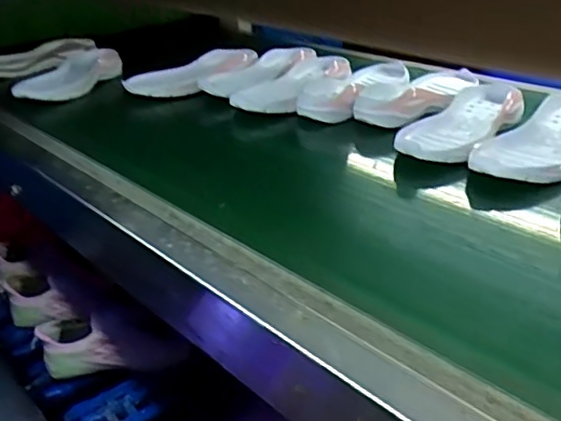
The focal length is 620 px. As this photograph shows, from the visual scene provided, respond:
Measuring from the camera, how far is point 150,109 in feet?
3.08

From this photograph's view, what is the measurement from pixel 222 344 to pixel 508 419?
0.793 ft

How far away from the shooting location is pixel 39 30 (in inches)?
40.55

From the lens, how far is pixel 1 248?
1186mm

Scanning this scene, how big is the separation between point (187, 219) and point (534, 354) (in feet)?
1.08

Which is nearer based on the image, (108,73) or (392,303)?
(392,303)

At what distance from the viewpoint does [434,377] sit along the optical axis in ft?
1.31

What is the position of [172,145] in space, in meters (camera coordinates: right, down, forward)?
(-0.146, -0.088, 0.830)

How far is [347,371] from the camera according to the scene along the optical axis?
0.40 metres

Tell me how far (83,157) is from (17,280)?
1.295ft

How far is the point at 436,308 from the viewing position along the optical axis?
477 millimetres

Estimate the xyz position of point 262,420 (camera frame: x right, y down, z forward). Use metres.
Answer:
(-0.023, 0.274, 0.807)

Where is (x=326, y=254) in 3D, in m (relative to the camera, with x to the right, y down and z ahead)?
(0.041, 0.040, 0.558)

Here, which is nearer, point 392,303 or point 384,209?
point 392,303

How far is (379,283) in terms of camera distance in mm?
510

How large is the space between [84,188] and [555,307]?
45.8 centimetres

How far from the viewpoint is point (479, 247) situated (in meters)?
0.55

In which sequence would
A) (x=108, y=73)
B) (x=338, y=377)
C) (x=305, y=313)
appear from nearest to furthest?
1. (x=338, y=377)
2. (x=305, y=313)
3. (x=108, y=73)

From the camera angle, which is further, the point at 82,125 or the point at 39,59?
the point at 39,59

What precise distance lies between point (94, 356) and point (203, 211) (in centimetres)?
49.2

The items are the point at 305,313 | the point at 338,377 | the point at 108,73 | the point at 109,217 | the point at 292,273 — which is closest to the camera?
the point at 338,377

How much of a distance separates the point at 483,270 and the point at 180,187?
1.118 ft

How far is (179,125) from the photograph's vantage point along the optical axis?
894 mm
